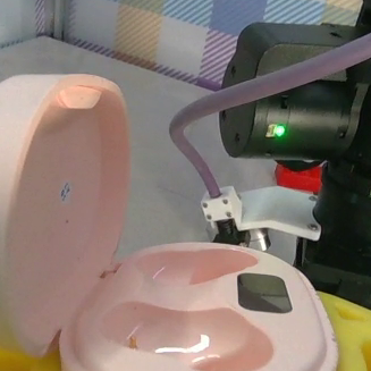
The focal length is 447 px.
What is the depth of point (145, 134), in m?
0.558
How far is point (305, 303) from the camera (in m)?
0.070
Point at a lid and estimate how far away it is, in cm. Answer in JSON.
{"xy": [34, 210], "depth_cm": 6.3}
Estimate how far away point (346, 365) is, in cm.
6.1
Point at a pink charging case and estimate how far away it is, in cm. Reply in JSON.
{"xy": [216, 329], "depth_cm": 6.5}
